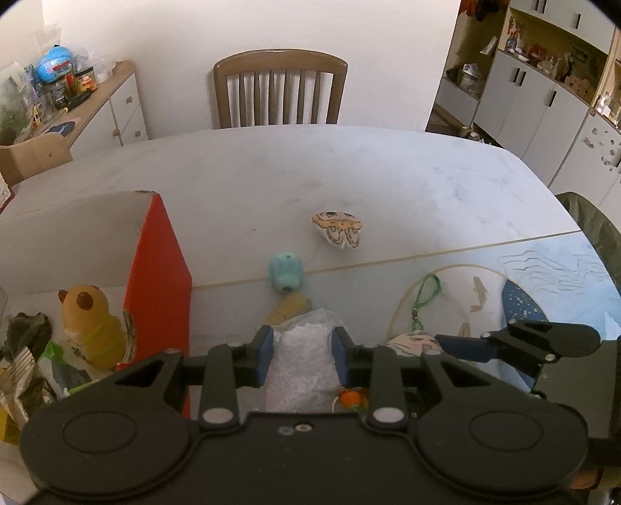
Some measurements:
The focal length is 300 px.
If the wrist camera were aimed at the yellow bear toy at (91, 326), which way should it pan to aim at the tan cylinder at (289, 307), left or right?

right

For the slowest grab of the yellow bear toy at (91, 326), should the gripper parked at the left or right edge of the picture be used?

right

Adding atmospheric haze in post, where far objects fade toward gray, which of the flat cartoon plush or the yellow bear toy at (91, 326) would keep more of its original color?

the yellow bear toy

